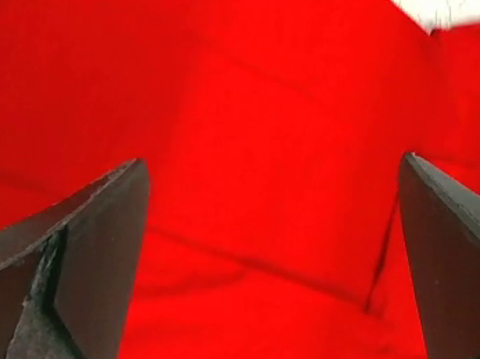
How far forward of the tool tip is the red cloth at pixel (163, 15), along the tool axis? A rough figure will do.
Approximately 6 inches.
In this wrist-cam shot, is the red cloth at pixel (163, 15) on the left or the right side of the fingers?
Left.
